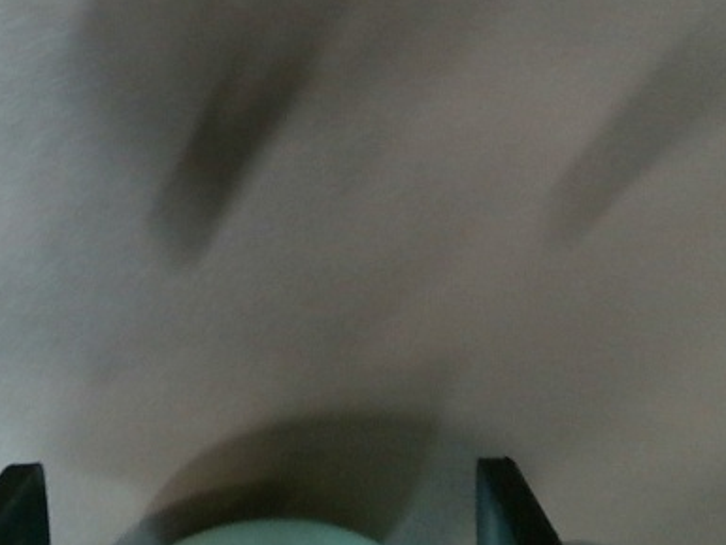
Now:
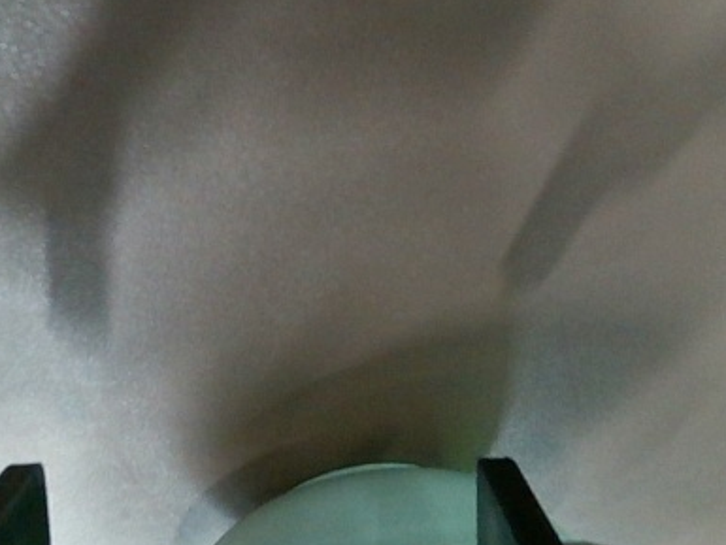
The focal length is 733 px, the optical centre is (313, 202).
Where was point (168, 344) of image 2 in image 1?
[174, 369]
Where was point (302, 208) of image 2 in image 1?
[312, 282]
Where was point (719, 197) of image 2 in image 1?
[605, 346]
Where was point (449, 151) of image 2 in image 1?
[425, 265]
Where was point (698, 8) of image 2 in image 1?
[607, 206]
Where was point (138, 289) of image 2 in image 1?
[171, 317]
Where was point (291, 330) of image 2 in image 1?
[271, 381]
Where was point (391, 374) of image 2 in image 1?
[334, 439]
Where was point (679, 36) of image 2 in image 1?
[592, 222]
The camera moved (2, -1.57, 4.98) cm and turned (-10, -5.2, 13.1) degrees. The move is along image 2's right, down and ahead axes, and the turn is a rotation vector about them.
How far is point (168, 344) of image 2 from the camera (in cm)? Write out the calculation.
Same point in image 1: (174, 369)
Lens distortion: small
Without the rotation = (174, 369) rotated by (10, 5.2, -13.1) degrees = (270, 257)
Disparity in x = 270 - 168 = 102 px
Pixels from centre = 270 - 313 = -43 px
Depth = (focal length × move right - pixels from centre × move ahead) / disparity = (733 × 2 - (-43) × 4.98) / 102 = (1466 - (-214.14)) / 102 = 1680.14 / 102 = 16.5 cm
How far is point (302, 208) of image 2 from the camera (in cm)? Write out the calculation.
Same point in image 1: (312, 282)
Lens distortion: small
Without the rotation = (312, 282) rotated by (10, 5.2, -13.1) degrees = (382, 145)
Disparity in x = 382 - 302 = 80 px
Pixels from centre = 382 - 313 = 69 px
Depth = (focal length × move right - pixels from centre × move ahead) / disparity = (733 × 2 - 69 × 4.98) / 80 = (1466 - 343.62) / 80 = 1122.38 / 80 = 14.0 cm
